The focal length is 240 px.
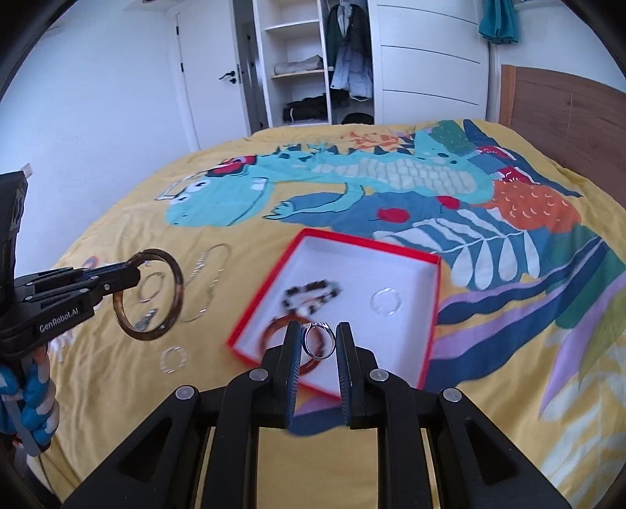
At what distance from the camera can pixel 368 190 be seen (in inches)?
19.88

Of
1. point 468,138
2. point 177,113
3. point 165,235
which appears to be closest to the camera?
point 165,235

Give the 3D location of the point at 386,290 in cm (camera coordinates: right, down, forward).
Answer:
(8.9, 3.0, 30.8)

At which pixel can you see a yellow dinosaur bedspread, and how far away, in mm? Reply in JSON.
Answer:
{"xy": [316, 466], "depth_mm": 165}

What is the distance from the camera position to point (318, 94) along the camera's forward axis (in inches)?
56.95

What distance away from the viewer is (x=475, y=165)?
0.553 meters

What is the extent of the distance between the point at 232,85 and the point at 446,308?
1.971 metres

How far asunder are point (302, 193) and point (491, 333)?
17.99 inches

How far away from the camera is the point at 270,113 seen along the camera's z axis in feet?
4.186

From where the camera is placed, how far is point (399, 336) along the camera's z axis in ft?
0.857

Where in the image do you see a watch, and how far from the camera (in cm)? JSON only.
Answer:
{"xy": [146, 320], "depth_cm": 31.1}

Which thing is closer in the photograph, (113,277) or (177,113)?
(113,277)

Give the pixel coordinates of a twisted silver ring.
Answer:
(173,359)

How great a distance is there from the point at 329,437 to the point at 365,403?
0.166 meters

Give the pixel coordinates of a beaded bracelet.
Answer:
(313,296)

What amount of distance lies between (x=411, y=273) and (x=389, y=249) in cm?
4.5

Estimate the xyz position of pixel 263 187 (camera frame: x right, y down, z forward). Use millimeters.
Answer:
(-141, -204, 581)

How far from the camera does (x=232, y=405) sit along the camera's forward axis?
64 mm

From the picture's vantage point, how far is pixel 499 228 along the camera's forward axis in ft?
1.198

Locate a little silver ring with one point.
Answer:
(320, 340)

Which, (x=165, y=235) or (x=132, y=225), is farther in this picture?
(x=132, y=225)

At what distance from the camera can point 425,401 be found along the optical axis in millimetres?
66
